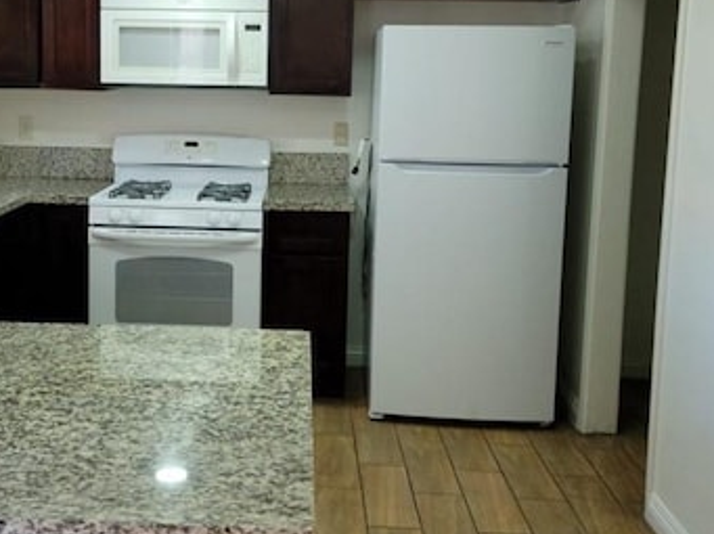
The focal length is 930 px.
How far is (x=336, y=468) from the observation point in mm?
3434

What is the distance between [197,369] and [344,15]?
8.59ft

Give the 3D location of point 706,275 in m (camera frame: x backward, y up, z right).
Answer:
(-2.76, -0.02, 0.98)

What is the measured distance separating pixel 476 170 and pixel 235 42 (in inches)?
45.1

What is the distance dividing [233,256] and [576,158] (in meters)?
1.48

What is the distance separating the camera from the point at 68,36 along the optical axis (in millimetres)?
3858

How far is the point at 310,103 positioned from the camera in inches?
169

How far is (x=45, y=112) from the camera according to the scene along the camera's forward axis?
4244mm

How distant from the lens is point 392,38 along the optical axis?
3.58m

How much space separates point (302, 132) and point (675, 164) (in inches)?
72.9

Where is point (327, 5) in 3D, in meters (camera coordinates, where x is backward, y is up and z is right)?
(-3.92, 1.12, -0.13)

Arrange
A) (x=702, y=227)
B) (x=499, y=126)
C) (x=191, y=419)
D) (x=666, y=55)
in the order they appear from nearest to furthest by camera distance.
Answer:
(x=191, y=419), (x=702, y=227), (x=499, y=126), (x=666, y=55)

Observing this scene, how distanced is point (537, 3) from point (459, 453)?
202 centimetres

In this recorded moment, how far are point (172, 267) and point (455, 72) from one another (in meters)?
1.38

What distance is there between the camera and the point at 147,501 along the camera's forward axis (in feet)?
3.74

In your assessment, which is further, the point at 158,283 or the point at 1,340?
the point at 158,283

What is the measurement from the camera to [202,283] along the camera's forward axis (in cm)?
383

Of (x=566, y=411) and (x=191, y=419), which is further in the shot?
(x=566, y=411)

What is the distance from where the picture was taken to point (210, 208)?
3.74 m

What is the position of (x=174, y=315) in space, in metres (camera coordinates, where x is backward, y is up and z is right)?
(-3.86, -0.20, -0.77)

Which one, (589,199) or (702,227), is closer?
(702,227)

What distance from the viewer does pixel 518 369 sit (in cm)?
385

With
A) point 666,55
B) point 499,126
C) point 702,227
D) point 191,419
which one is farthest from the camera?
point 666,55
